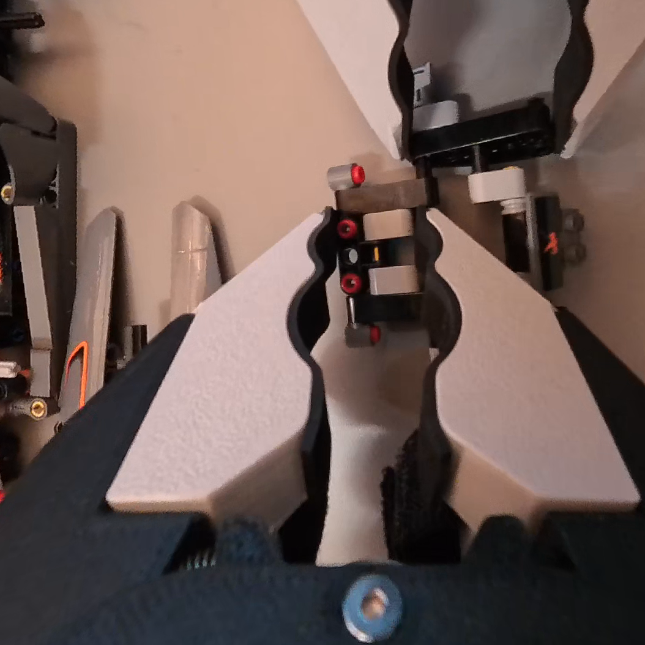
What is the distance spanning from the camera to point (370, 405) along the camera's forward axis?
165mm

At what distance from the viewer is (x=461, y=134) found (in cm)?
12.9

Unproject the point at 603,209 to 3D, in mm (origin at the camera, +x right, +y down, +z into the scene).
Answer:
(86, -35, 137)

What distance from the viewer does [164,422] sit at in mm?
78

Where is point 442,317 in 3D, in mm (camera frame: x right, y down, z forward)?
(25, -2, 99)

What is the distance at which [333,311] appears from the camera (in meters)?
0.16

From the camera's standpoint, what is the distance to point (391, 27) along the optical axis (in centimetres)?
9.5

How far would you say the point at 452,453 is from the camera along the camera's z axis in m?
0.07

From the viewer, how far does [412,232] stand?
13.8 centimetres

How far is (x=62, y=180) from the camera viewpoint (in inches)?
6.91

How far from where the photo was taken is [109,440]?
0.251 ft

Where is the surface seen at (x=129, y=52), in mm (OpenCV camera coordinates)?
(-66, -95, 170)
